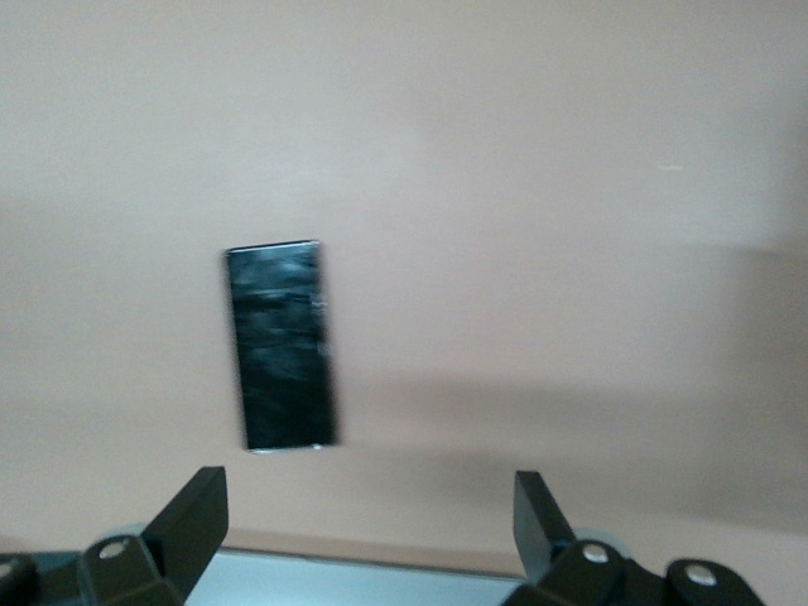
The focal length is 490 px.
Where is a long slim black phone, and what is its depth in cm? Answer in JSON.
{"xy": [279, 303], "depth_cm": 37.7}
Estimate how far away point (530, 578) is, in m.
0.13
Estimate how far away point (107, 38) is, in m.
0.37
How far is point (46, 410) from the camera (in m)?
0.38
